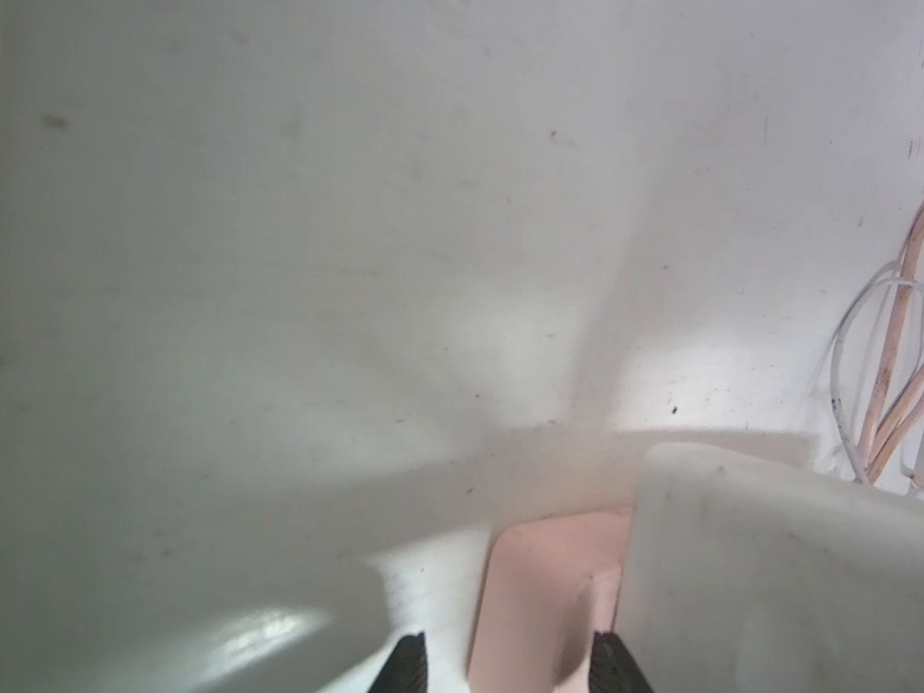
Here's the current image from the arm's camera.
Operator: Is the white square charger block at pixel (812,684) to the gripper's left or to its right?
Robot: Easy: right.
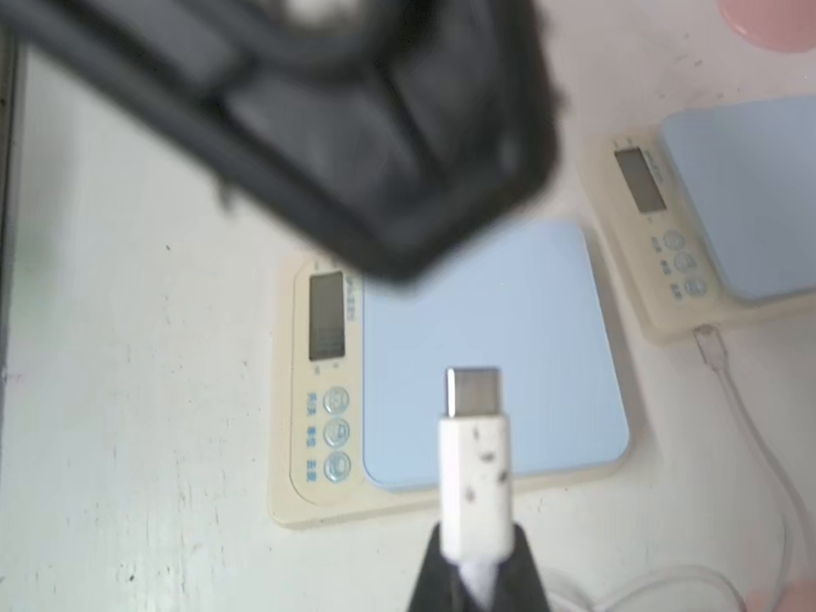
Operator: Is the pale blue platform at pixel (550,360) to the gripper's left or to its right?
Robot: Easy: right.
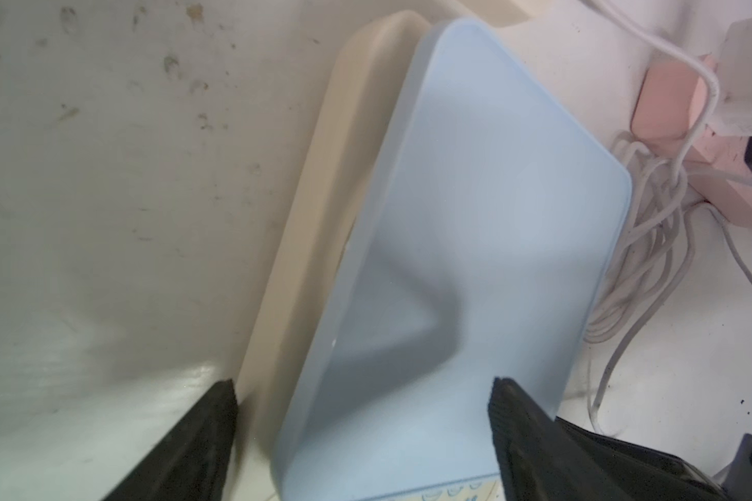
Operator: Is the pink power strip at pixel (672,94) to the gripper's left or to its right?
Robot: Easy: right.
